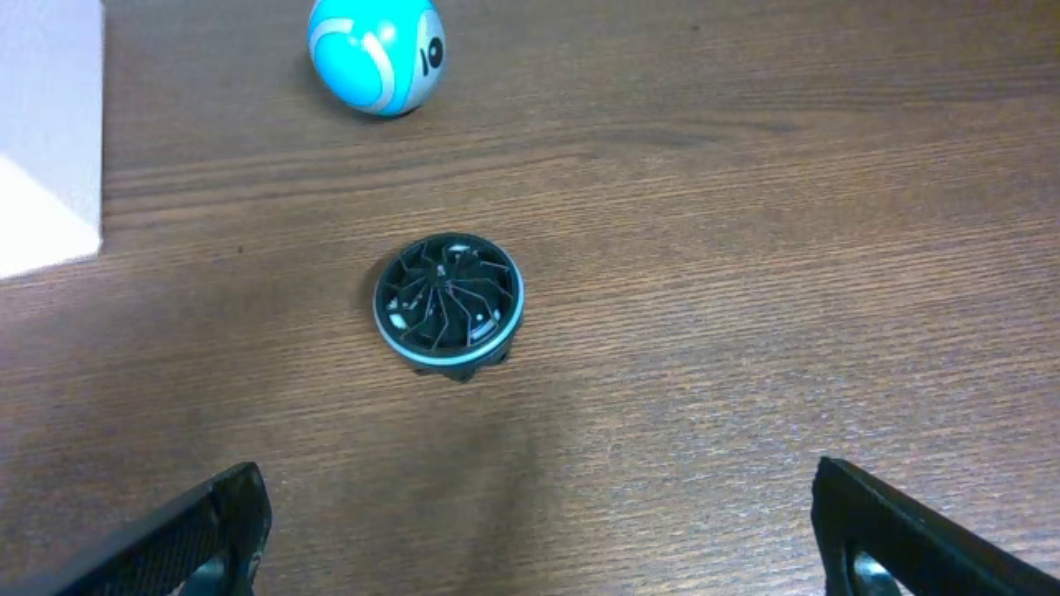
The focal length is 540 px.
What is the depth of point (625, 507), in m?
0.173
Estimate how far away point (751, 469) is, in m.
0.178
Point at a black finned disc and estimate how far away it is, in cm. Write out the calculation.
Location: (448, 305)
Edge pixels: (375, 302), (522, 302)
Span in the image = 522 − 375 = 147 px
True span ≈ 5.1 cm
Distance from the camera = focal length × true span / span in the image = 540 × 5.1 / 147 = 18.7 cm
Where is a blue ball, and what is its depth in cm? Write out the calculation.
Location: (376, 38)
Edge pixels: (312, 57), (444, 57)
Span in the image = 444 − 312 = 132 px
True span ≈ 5.7 cm
Distance from the camera = focal length × true span / span in the image = 540 × 5.7 / 132 = 23.3 cm
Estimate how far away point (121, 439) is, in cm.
18.7
